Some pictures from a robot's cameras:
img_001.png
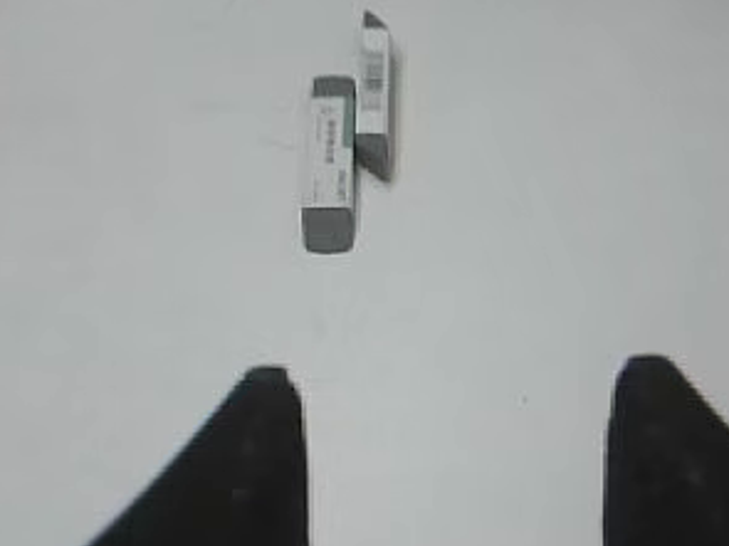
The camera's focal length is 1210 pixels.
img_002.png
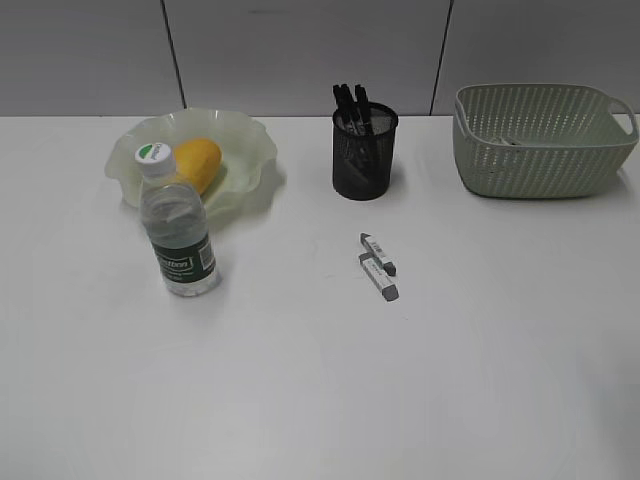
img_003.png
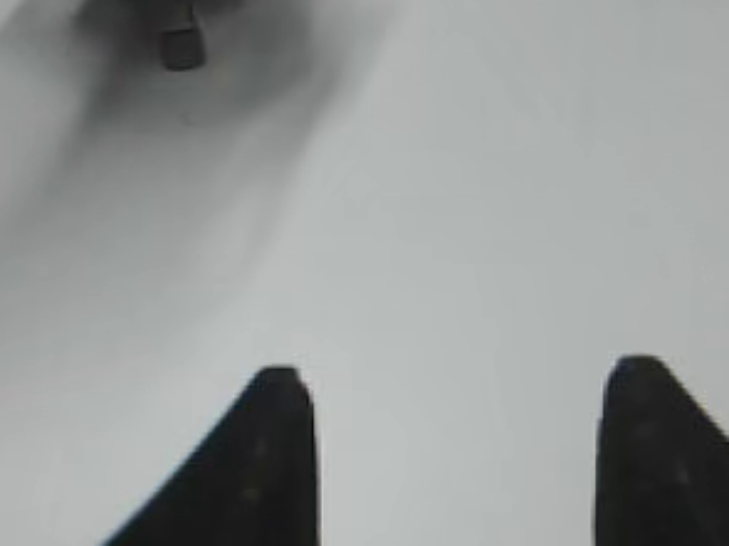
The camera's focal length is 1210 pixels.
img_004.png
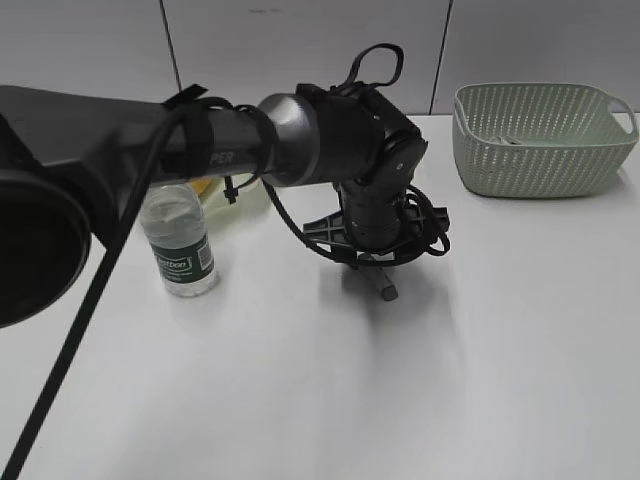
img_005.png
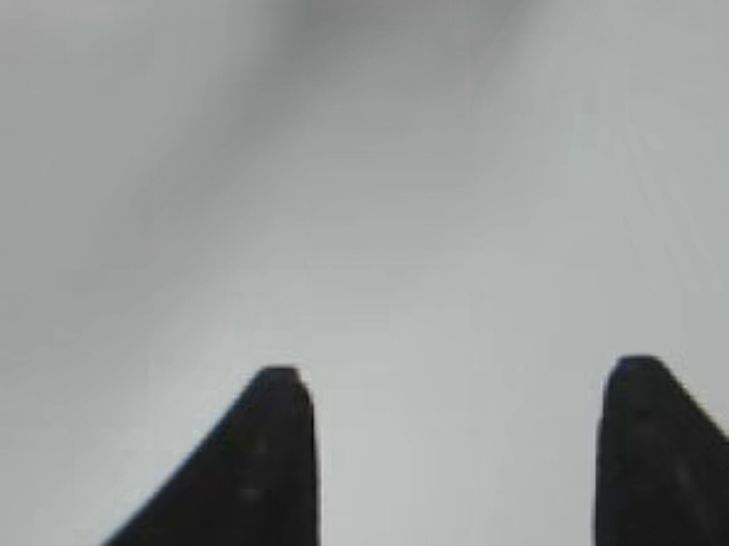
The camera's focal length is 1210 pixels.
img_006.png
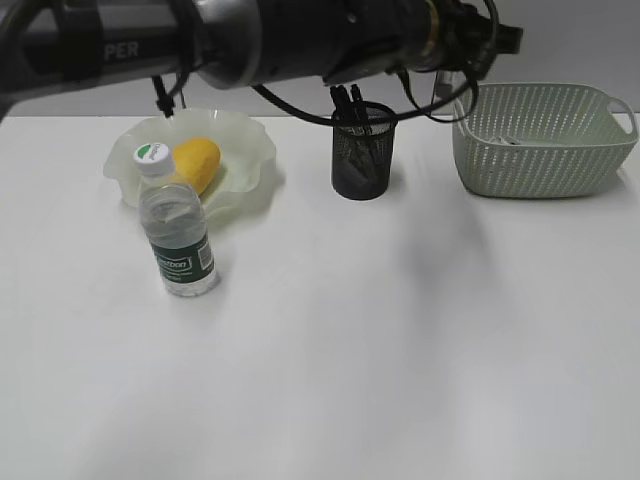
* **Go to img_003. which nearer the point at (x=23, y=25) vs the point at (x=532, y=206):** point at (x=532, y=206)
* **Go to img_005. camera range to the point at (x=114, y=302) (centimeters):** 40
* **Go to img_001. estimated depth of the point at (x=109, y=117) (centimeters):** 42
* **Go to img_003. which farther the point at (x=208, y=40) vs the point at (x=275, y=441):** point at (x=208, y=40)
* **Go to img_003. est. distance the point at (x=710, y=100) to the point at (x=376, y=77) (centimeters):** 12
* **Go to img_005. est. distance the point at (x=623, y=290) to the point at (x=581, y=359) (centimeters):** 3
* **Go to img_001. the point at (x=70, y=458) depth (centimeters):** 36
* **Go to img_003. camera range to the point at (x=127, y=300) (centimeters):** 40
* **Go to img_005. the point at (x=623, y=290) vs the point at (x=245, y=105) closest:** point at (x=623, y=290)
